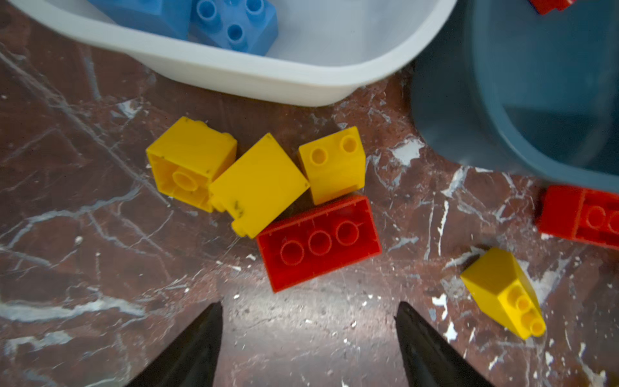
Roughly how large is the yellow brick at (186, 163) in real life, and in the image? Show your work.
Physical size ≈ 4.3 cm
Opposite edges: (172, 196), (204, 123)
Size in pixels = sqrt((204 - 172)^2 + (196 - 123)^2) = 80 px
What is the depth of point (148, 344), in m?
0.135
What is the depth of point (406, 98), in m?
0.141
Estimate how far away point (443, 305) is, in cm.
15.1
